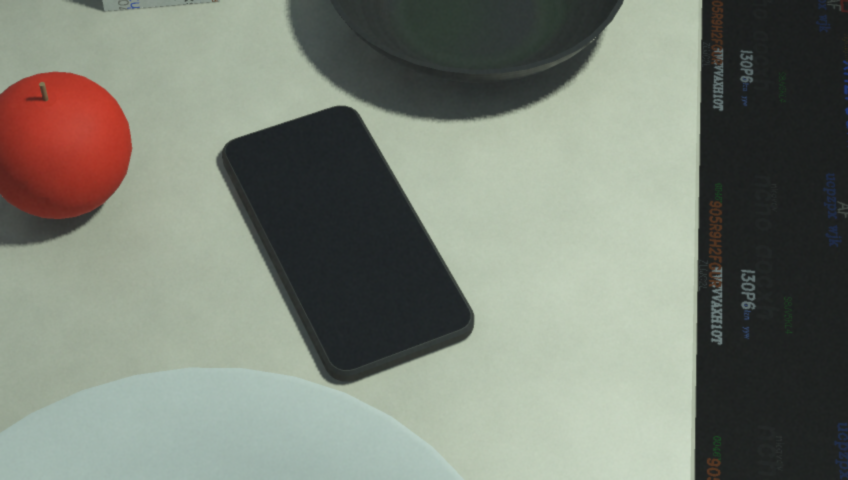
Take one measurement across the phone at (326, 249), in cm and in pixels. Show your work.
True size: about 7.3 cm
Edges: (278, 274), (412, 207)
Size in the image = sqrt((412 - 278)^2 + (274 - 207)^2) = 150 px
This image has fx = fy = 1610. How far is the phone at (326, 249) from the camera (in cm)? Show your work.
Distance = focal length * true size / size in the image = 1610 * 7.3 / 150 = 78.4 cm
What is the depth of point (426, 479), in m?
0.67
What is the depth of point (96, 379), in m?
0.72
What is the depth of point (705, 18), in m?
1.86
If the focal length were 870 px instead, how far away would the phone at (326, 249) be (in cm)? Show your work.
Distance = focal length * true size / size in the image = 870 * 7.3 / 150 = 42.3 cm
